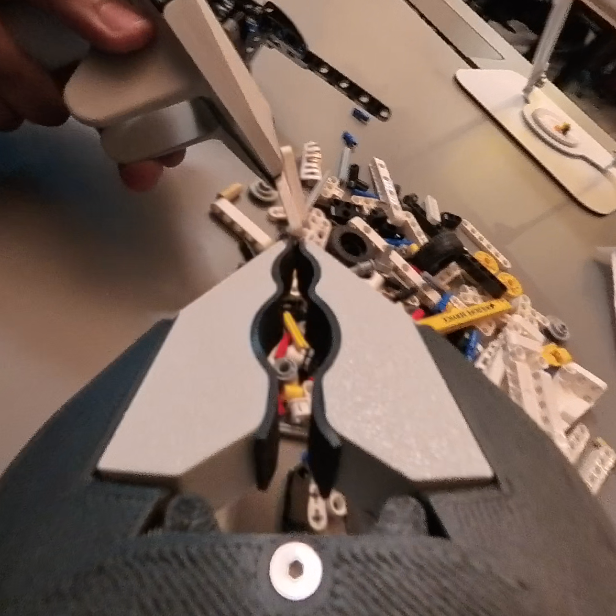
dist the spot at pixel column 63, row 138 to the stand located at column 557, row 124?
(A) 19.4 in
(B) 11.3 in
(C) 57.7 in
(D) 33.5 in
(A)
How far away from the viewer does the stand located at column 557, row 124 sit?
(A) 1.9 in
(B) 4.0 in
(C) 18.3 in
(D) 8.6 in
(C)
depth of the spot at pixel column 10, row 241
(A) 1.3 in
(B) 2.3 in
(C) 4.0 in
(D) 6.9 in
(D)
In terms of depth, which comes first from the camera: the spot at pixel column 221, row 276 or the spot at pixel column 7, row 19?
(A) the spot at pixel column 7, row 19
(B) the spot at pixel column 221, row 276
(A)
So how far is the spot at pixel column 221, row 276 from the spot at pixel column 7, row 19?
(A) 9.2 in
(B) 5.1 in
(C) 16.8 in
(B)
